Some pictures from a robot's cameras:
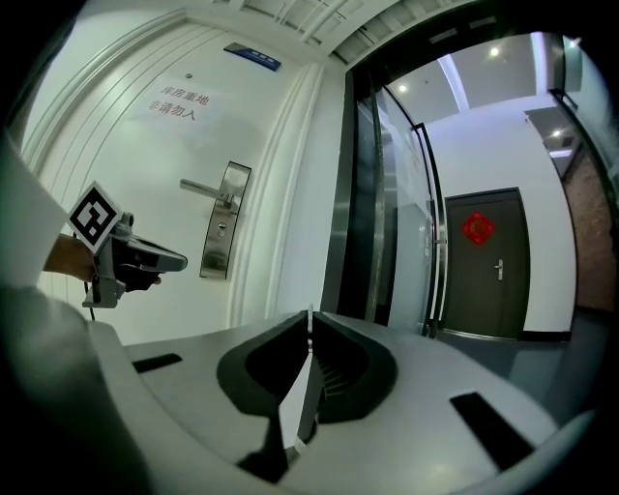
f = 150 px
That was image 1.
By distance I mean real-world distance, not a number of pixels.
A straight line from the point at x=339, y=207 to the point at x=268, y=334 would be 494mm long.
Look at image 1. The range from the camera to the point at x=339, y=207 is 513mm.
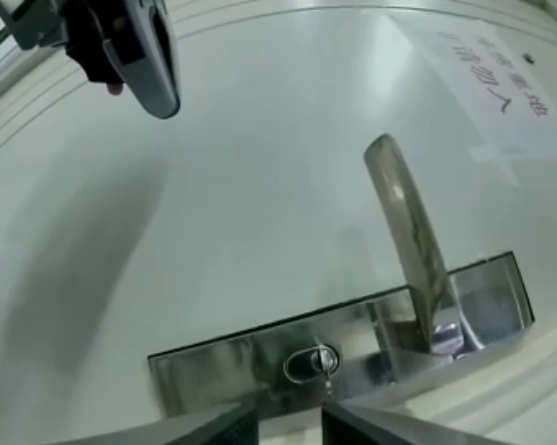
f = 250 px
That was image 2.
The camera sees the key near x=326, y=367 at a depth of 146mm.
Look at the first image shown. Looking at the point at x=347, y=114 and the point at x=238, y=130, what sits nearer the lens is the point at x=238, y=130.
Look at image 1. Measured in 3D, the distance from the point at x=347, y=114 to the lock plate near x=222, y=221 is 790mm.
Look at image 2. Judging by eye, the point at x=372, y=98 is 254mm from the camera.
